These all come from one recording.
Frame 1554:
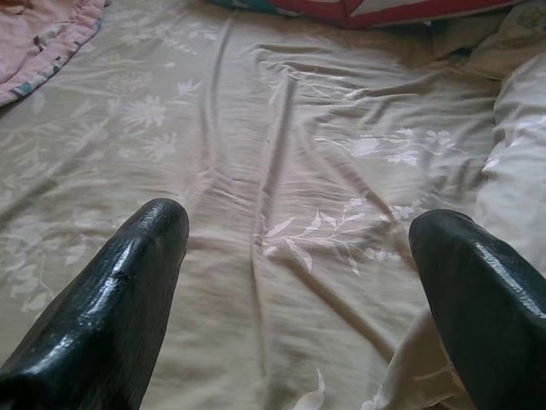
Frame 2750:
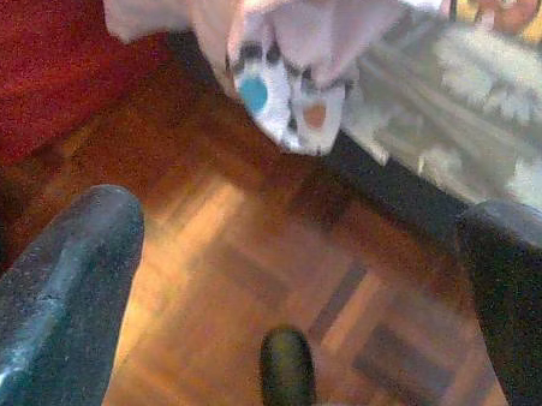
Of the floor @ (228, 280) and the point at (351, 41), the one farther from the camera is the floor @ (228, 280).
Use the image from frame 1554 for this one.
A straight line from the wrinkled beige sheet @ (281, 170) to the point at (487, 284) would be 45.3 cm long.
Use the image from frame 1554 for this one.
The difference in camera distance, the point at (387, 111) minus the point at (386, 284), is 22.7 cm.
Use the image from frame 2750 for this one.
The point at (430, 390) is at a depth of 66.2 cm.
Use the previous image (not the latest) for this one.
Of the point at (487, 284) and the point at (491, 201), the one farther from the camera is the point at (491, 201).
